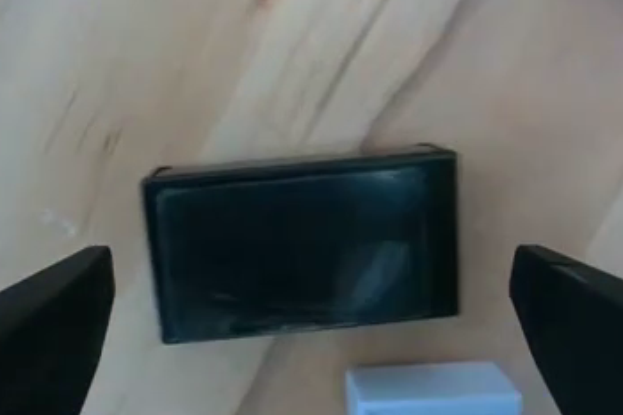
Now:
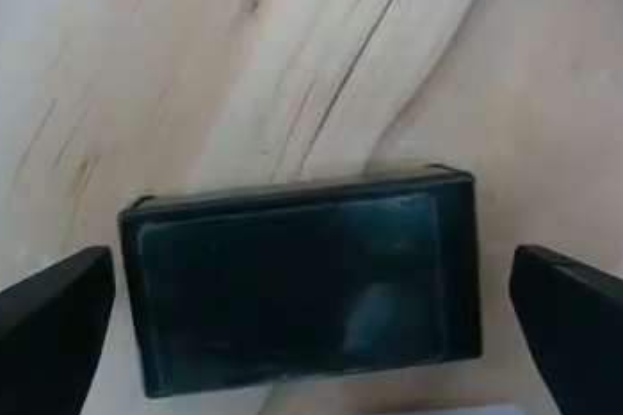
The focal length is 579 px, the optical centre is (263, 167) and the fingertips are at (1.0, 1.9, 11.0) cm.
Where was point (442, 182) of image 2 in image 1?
[429, 159]
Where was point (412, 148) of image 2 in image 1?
[404, 127]
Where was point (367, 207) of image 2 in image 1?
[362, 179]
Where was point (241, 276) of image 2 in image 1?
[248, 238]
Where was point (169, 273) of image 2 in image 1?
[185, 233]
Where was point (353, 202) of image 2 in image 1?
[349, 174]
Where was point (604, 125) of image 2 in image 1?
[580, 111]
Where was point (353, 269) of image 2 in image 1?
[346, 234]
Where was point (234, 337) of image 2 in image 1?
[240, 291]
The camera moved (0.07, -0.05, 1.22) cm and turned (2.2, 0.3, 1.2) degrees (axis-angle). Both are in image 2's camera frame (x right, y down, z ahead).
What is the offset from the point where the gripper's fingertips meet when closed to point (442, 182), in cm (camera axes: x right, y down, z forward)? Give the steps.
In image 1: (429, 159)
Lens distortion: small
With the camera's turn undone = (429, 159) rotated by (-2.2, -0.3, -1.2) degrees = (426, 178)
Shift in x = 426 - 442 = -16 px
Pixels from centre = 426 - 263 = 163 px
Depth = (focal length * move right - pixels from centre * move ahead) / shift = (579 * 0.07 - 163 * 1.22) / (-16) = (40.53 - 198.86) / (-16) = -158.33 / (-16) = 9.9 cm
Right of the camera = (x - centre x) * depth / focal length = (442 - 263) * 9.9 / 579 = 3.1 cm
Down from the camera = (y - centre y) * depth / focal length = (182 - 167) * 9.9 / 579 = 0.3 cm
From the fingertips = (right, down, depth) - fingertips = (3.1, 0.3, 9.9) - (1.0, 1.9, 11.0) = (2.1, -1.6, -1.1) cm
Between the fingers? no
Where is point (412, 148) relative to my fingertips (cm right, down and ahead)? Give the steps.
In image 1: (404, 127)
Lens distortion: small
With the camera's turn undone = (404, 127) rotated by (-2.2, -0.3, -1.2) degrees = (400, 146)
Shift in x = 400 - 412 = -12 px
Pixels from centre = 400 - 263 = 137 px
Depth = (focal length * move right - pixels from centre * move ahead) / shift = (579 * 0.07 - 137 * 1.22) / (-12) = (40.53 - 167.14) / (-12) = -126.61 / (-12) = 10.6 cm
Right of the camera = (x - centre x) * depth / focal length = (412 - 263) * 10.6 / 579 = 2.7 cm
Down from the camera = (y - centre y) * depth / focal length = (148 - 167) * 10.6 / 579 = -0.3 cm
From the fingertips = (right, down, depth) - fingertips = (2.7, -0.3, 10.6) - (1.0, 1.9, 11.0) = (1.7, -2.2, -0.4) cm
Between the fingers? no
